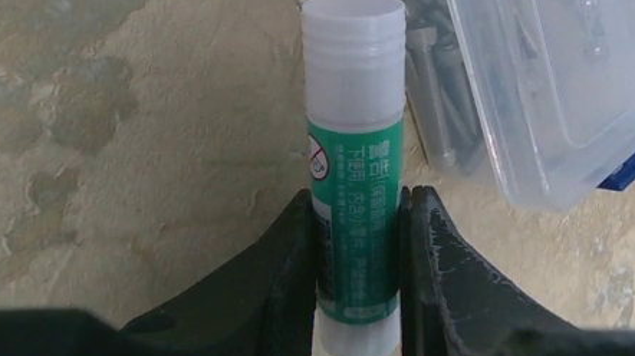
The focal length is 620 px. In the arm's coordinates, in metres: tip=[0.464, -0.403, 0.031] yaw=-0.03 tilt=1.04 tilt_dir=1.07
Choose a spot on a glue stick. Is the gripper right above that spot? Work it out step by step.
Glue stick: pixel (355, 23)
Where the gripper would land: (339, 189)
Gap right in the picture ≈ -0.024 m, after correcting for the viewing angle (in raw pixels, the point is right of the landing spot)
Gap up in the picture ≈ 0.035 m
Picture right, in the arm's axes = (cos(yaw), sin(yaw)) = (cos(-0.03), sin(-0.03)) = (1.000, -0.030)
Picture up, in the arm's axes = (-sin(yaw), cos(yaw)) = (0.030, 1.000)
Move = gap right × picture right + gap up × picture up = -0.024 × (1.000, -0.030) + 0.035 × (0.030, 1.000) = (-0.023, 0.036) m
Goal = tip + move = (0.464, -0.403) + (-0.023, 0.036) = (0.441, -0.367) m
Distance to move = √((-0.023)² + 0.036²) = 0.043 m
Lined up (within 0.02 m)? 0.043 ≥ 0.02, so no
